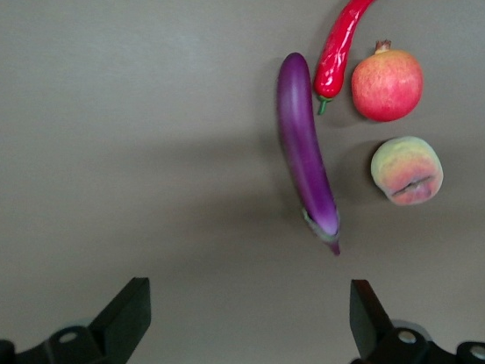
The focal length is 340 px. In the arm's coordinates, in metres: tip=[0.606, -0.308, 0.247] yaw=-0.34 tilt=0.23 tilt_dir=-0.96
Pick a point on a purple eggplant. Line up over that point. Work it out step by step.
Purple eggplant: pixel (306, 152)
Going straight down, the gripper lands at: (224, 166)
Error right in the picture ≈ 0.091 m
Error up in the picture ≈ 0.017 m
Picture right, in the arm's axes = (cos(yaw), sin(yaw)) = (cos(-0.34), sin(-0.34)) = (0.943, -0.333)
Picture up, in the arm's axes = (-sin(yaw), cos(yaw)) = (0.333, 0.943)
Move = error right × picture right + error up × picture up = 0.091 × (0.943, -0.333) + 0.017 × (0.333, 0.943) = (0.091, -0.014) m
Goal = tip + move = (0.606, -0.308) + (0.091, -0.014) = (0.697, -0.322) m
Distance to move = √(0.091² + (-0.014)²) = 0.092 m
Lined up before the move (within 0.02 m)? 0.092 ≥ 0.02, so no
